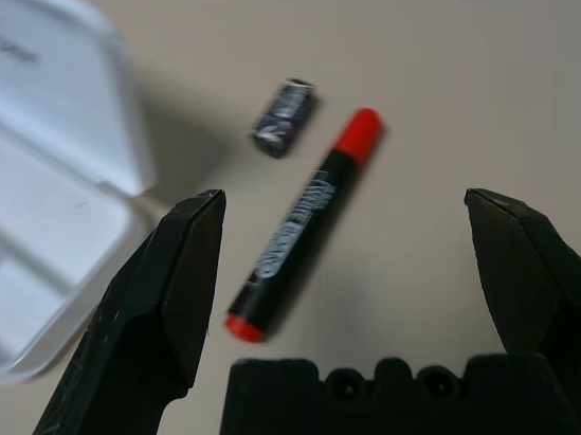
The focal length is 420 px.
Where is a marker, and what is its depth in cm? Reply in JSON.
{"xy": [254, 310], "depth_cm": 16.4}
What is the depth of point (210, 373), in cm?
16.6
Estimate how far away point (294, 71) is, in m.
0.250
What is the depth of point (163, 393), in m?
0.082
